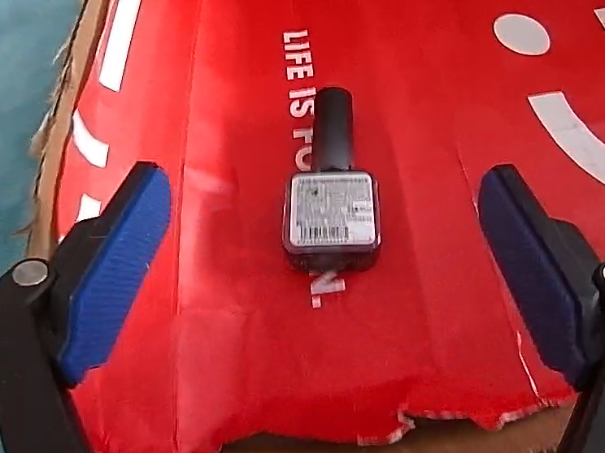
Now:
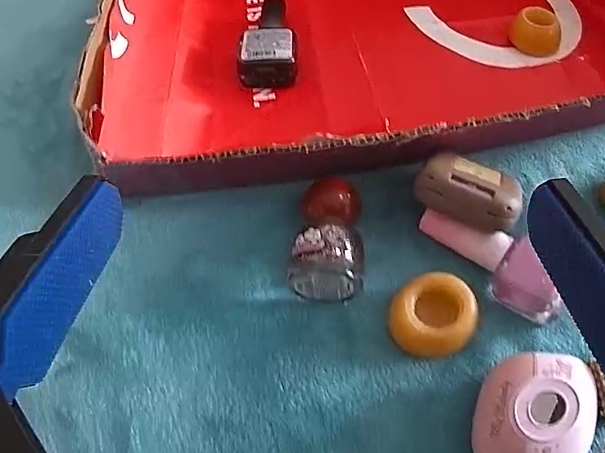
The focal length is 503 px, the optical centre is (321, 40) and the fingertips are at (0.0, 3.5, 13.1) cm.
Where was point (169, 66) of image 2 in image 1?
[173, 240]
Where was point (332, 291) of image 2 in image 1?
out of view
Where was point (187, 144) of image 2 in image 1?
[212, 394]
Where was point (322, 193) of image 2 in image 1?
out of view
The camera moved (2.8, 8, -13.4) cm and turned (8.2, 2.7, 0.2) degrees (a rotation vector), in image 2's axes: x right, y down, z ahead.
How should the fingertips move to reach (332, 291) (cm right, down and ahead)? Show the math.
Same point in image 1: out of view, so can't triangulate
Estimated depth: about 18.5 cm
Right of the camera: about 0.4 cm
Down from the camera: about 10.2 cm
From the fingertips = (right, down, depth) - fingertips = (0.4, 10.2, 18.5) - (0.0, 3.5, 13.1) = (0.4, 6.7, 5.4) cm
Between the fingers? no
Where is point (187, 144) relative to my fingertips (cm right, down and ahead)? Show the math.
Same point in image 1: (212, 394)
Lens distortion: too large to triangulate
Estimated depth: about 24.8 cm
Right of the camera: about -6.9 cm
Down from the camera: about 5.3 cm
From the fingertips = (right, down, depth) - fingertips = (-6.9, 5.3, 24.8) - (0.0, 3.5, 13.1) = (-6.9, 1.8, 11.7) cm
Between the fingers? no
